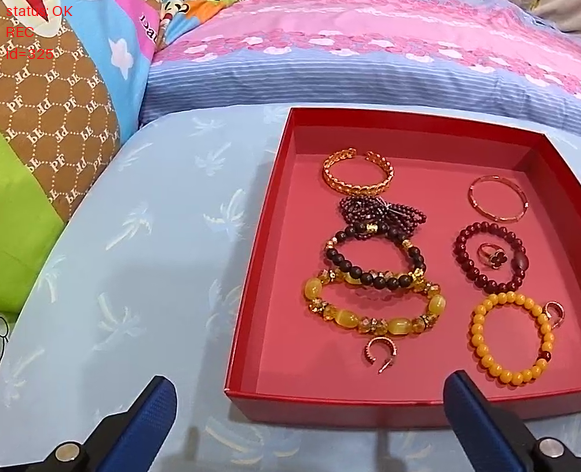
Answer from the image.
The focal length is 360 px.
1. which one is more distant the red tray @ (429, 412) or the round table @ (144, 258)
The round table
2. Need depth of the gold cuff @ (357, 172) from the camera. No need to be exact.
0.30 m
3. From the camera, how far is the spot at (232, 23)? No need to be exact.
0.60 m
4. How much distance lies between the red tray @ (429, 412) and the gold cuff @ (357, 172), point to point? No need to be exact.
0.22 m
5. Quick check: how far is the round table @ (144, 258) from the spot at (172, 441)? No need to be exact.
0.14 m
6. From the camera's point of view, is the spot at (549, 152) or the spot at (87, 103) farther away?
The spot at (87, 103)
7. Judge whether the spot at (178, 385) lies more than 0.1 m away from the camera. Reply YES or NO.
YES
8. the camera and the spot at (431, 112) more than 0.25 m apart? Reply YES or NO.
YES
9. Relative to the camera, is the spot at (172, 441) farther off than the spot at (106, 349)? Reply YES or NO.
NO
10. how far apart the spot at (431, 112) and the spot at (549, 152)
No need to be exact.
0.17 m
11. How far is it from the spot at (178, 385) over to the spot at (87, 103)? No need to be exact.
0.31 m
